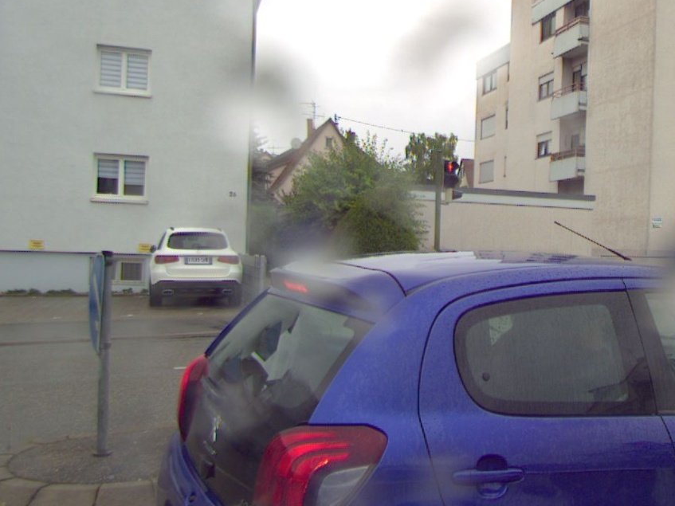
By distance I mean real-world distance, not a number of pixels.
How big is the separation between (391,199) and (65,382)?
955cm

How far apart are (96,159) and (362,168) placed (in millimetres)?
7156

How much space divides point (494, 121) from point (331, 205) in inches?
1264

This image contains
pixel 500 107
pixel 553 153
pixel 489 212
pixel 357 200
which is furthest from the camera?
pixel 500 107

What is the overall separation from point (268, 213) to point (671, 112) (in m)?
17.7

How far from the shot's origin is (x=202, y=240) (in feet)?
54.4

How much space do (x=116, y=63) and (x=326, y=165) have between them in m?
6.29

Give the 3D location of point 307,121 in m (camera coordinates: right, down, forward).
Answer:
(-2.45, -11.05, 69.59)

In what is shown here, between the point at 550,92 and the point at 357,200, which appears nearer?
the point at 357,200

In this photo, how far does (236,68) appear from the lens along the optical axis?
21363 millimetres

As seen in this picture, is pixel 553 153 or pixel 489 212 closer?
pixel 489 212

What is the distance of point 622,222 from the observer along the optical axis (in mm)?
29497

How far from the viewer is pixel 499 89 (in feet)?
154

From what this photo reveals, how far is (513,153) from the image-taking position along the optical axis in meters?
40.0

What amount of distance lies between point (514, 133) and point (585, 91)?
7.41 metres

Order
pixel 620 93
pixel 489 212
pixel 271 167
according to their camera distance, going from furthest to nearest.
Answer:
pixel 271 167 → pixel 620 93 → pixel 489 212

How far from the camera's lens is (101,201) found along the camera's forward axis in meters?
20.8

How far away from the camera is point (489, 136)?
48526 millimetres

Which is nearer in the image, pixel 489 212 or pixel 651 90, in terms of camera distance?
pixel 489 212

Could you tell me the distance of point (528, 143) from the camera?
3811 centimetres

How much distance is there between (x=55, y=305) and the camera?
2067cm

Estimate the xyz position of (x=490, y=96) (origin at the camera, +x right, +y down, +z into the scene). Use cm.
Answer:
(966, -946, 4852)

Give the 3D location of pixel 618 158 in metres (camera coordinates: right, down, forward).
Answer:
(11.13, -3.59, 29.90)
